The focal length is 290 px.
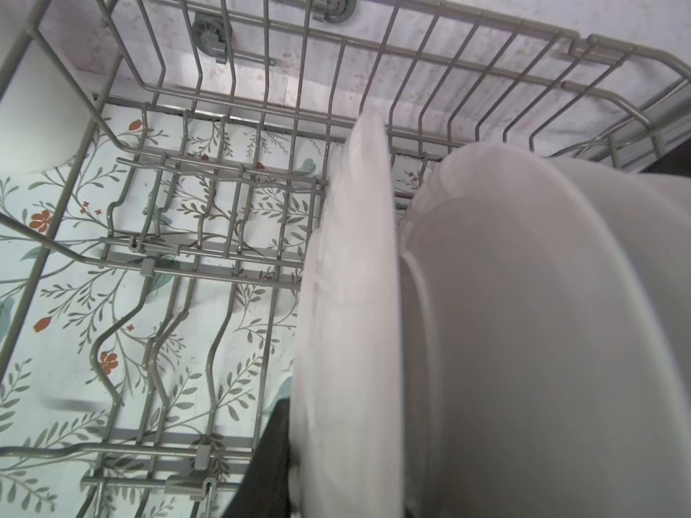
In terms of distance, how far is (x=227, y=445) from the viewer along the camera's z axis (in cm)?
17.9

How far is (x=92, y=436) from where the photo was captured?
16.1cm

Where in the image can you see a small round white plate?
[348,314]

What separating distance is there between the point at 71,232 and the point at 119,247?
0.035 metres

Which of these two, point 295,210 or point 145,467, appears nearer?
point 145,467

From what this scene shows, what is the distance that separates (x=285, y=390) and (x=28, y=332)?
0.168 meters

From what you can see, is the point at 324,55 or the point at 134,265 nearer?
the point at 134,265

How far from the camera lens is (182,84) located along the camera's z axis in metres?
0.238

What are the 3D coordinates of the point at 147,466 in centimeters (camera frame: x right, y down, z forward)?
(-11.9, 11.6, 16.4)

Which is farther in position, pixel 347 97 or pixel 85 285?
pixel 347 97

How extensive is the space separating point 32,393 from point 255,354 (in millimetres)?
133

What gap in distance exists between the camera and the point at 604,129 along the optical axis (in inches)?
11.96

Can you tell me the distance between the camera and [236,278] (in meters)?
0.207

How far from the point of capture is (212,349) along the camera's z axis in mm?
191

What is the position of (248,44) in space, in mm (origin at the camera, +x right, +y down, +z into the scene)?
(-79, -162, 226)

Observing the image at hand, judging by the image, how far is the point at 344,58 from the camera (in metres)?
0.241

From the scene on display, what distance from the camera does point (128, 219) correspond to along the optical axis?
19.8cm

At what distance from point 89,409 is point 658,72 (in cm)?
49.0
